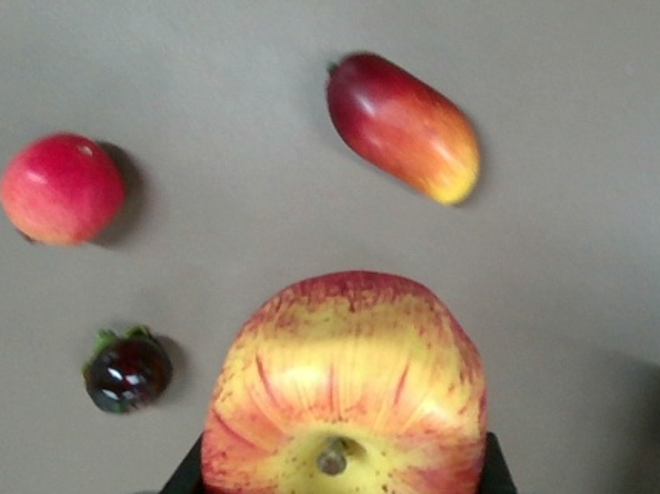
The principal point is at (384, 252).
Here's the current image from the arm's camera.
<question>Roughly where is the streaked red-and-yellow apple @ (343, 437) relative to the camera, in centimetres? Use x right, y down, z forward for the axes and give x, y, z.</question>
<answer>(-0.9, 3.9, 12.6)</answer>
